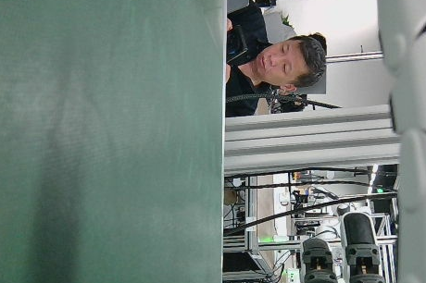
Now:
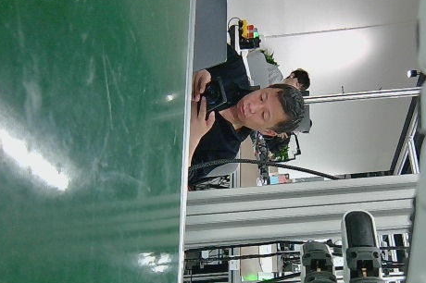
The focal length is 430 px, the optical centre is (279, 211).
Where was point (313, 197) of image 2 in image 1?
[342, 123]
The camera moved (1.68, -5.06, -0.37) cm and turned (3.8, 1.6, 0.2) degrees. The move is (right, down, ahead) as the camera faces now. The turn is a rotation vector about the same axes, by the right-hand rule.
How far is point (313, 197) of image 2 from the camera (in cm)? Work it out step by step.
Same point in image 1: (342, 123)
Lens distortion: small
Without the rotation = (342, 123) rotated by (-3.8, -1.6, -0.2) degrees = (329, 152)
Parallax in y = 152 - 197 = -45 px
Pixels from centre = 152 - 211 = -59 px
Depth = (focal length * move down - pixels from centre * move ahead) / parallax = (430 * (-5.06) - (-59) * (-0.37)) / (-45) = (-2175.8 - 21.83) / (-45) = -2197.63 / (-45) = 48.8 cm
